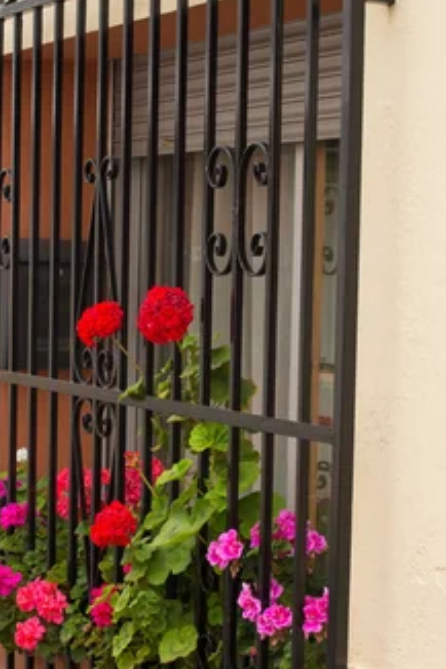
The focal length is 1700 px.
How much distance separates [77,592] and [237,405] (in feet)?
2.93

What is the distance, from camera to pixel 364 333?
10.3 ft

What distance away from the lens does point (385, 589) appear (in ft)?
10.1

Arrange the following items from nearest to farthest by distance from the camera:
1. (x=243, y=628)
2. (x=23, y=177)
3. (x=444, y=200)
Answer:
(x=444, y=200) < (x=243, y=628) < (x=23, y=177)

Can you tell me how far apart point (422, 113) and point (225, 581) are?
104cm

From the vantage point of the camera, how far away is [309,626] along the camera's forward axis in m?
3.16

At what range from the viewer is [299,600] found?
3156mm

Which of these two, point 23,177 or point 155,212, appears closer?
point 155,212

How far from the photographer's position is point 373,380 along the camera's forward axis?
122 inches

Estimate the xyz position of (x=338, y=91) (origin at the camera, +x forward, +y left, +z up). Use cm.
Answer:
(388, -26, 55)

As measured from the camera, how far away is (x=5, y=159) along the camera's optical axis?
188 inches

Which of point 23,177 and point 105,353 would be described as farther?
point 23,177

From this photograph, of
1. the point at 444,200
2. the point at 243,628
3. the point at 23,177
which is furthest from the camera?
the point at 23,177

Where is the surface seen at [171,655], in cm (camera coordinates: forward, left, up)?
(349, 11, -66)

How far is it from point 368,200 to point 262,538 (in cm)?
68

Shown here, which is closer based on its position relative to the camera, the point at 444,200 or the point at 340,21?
the point at 444,200

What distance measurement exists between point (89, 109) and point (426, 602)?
2.27 meters

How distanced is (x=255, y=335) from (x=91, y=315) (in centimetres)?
70

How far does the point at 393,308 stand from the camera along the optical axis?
120 inches

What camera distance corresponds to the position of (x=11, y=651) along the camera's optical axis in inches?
169

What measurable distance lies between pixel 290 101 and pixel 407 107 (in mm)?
1060

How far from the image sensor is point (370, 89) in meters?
3.11

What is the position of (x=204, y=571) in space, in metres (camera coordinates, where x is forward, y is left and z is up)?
(3.59, 0.04, -0.50)
